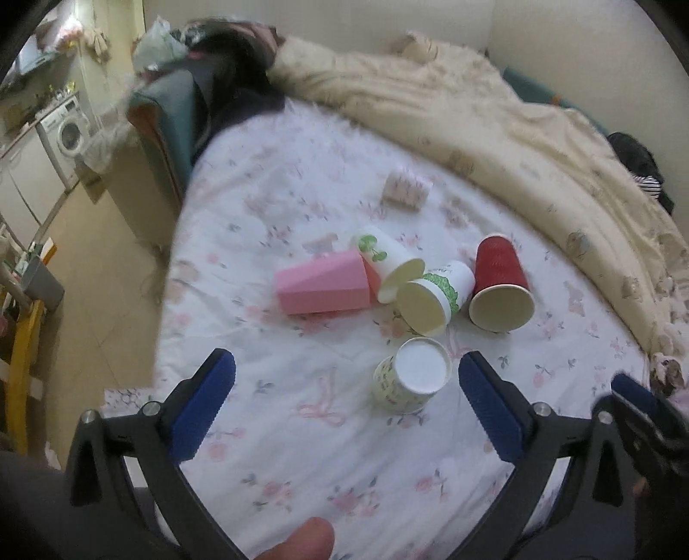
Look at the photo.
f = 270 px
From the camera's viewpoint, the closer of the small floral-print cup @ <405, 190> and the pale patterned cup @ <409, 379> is the pale patterned cup.
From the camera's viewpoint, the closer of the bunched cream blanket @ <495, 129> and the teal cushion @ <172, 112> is the teal cushion.
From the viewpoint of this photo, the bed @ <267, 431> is 0.221 m away.
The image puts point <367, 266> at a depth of 0.305 m.
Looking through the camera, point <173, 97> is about 0.323 m away.
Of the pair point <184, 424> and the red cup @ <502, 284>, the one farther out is the red cup @ <502, 284>.
